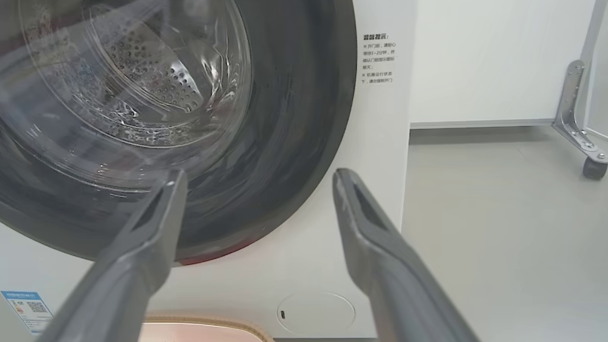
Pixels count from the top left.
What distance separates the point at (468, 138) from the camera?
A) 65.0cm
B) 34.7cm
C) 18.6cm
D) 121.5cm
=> D
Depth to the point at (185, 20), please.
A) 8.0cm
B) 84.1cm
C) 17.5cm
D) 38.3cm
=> D
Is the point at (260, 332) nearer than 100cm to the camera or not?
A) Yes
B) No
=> A
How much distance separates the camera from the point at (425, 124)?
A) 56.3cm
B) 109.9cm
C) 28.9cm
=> B
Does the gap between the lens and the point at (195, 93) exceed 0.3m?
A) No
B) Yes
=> B
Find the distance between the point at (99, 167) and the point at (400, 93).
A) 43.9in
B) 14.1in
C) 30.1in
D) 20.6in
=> B
